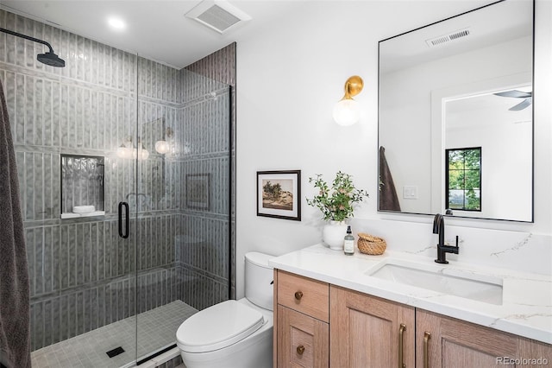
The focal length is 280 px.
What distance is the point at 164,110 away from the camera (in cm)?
215

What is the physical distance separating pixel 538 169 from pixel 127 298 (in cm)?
256

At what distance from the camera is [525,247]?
1184 mm

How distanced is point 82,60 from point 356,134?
2041 mm

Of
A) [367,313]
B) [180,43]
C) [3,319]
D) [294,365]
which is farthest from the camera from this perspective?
[180,43]

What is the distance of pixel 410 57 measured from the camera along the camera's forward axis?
1.53m

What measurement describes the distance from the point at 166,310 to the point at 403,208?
189cm

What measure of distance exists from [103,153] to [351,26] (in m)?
1.86

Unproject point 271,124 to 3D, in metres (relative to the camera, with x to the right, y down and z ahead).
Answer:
(-0.04, -0.45, 2.12)

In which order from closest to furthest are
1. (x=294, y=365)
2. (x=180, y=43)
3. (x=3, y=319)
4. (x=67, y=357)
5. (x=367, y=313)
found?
(x=3, y=319), (x=367, y=313), (x=294, y=365), (x=67, y=357), (x=180, y=43)

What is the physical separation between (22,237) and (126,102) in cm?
147

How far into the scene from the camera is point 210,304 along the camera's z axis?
7.84 feet

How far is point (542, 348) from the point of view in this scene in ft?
2.44

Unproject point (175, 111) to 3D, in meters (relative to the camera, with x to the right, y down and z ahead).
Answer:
(-0.78, -0.57, 2.18)

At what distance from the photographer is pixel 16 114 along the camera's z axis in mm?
1636

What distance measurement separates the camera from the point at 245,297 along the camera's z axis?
6.91 ft

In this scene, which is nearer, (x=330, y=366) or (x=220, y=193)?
(x=330, y=366)

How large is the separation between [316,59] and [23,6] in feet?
6.57

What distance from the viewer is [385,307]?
1.01 m

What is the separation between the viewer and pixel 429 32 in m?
1.46

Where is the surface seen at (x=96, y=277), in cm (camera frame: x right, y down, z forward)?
(-130, 68, 203)

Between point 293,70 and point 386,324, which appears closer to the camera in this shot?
point 386,324

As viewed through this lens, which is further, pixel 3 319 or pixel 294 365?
pixel 294 365
